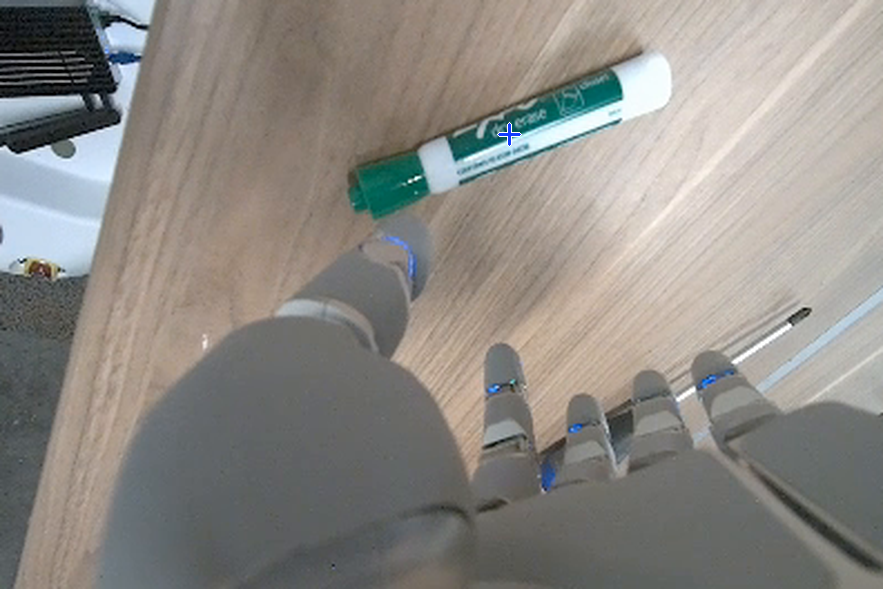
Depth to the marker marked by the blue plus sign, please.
About 17.4 centimeters.
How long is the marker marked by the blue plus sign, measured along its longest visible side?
About 12.3 centimeters.
